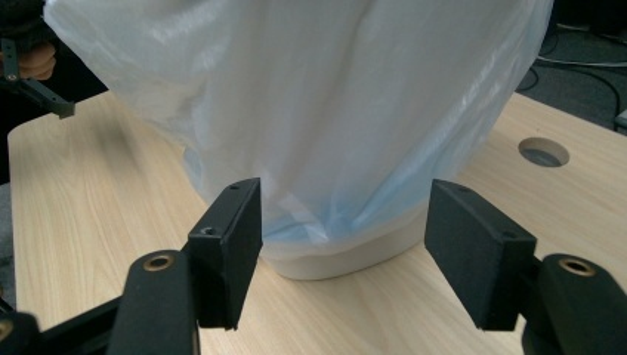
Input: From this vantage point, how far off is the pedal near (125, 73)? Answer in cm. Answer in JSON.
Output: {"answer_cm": null}
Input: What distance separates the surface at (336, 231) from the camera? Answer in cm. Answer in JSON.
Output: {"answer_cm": 18.8}
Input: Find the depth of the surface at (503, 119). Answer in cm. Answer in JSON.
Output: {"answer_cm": 40.1}
